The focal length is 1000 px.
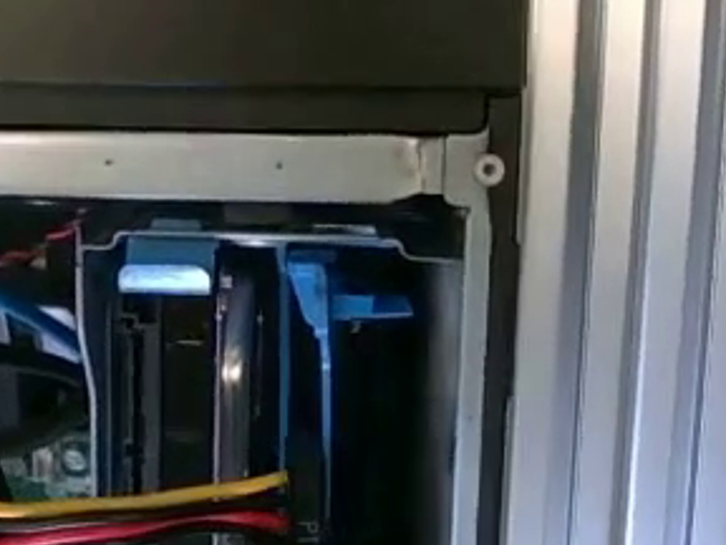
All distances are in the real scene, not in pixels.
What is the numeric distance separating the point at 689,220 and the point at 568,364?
0.202 feet

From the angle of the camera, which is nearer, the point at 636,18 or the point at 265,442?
the point at 265,442

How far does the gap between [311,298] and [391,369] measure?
3.0cm

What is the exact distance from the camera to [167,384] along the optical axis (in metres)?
0.183

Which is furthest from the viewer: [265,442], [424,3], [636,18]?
[636,18]

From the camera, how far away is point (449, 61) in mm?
157

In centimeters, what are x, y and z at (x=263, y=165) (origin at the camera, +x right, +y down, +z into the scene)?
(-1.6, -1.7, 16.0)

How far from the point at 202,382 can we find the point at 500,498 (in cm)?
5.6

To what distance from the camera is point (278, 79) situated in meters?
0.156

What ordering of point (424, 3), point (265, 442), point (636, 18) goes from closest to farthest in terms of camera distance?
point (424, 3)
point (265, 442)
point (636, 18)

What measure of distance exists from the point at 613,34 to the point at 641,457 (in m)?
0.143

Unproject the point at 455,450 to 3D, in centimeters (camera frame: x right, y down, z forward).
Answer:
(1.5, 3.0, 17.4)

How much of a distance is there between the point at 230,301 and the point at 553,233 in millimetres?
177

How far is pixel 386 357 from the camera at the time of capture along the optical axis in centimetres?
21.9

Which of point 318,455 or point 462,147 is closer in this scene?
point 462,147

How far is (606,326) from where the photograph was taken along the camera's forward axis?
347mm

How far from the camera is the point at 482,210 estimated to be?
163mm

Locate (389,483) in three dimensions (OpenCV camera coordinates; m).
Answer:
(0.005, 0.045, 0.221)

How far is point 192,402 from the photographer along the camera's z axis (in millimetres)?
185

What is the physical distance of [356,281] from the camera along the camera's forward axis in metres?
0.209

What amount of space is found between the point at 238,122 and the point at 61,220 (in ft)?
0.276

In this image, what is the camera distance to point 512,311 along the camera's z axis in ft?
0.557
